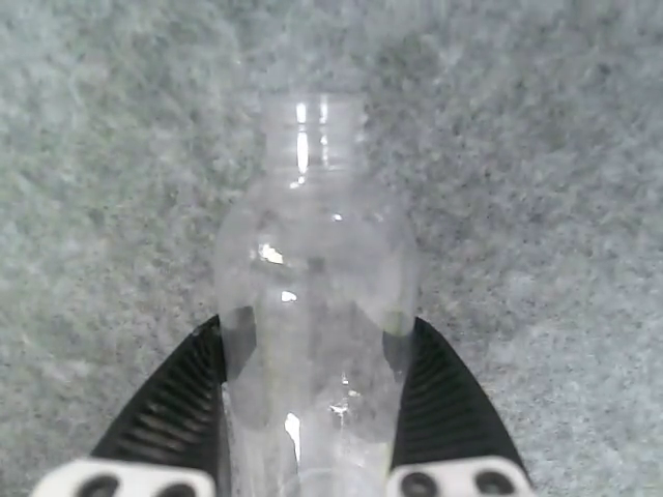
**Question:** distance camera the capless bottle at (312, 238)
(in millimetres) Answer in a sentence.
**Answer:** Measured from the camera, the capless bottle at (312, 238) is 120 millimetres away.

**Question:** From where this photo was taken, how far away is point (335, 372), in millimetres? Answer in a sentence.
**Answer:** The distance from the camera to point (335, 372) is 130 millimetres.

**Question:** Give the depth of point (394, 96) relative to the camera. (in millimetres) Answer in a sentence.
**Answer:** The camera sees point (394, 96) at a depth of 119 millimetres.

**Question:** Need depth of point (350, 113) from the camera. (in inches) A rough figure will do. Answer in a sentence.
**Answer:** From where the picture was taken, point (350, 113) is about 5 inches away.

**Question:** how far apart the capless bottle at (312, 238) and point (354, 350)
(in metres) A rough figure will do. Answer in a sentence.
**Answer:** The distance of the capless bottle at (312, 238) from point (354, 350) is about 0.03 metres.

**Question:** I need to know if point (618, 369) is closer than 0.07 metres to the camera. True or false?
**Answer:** False.

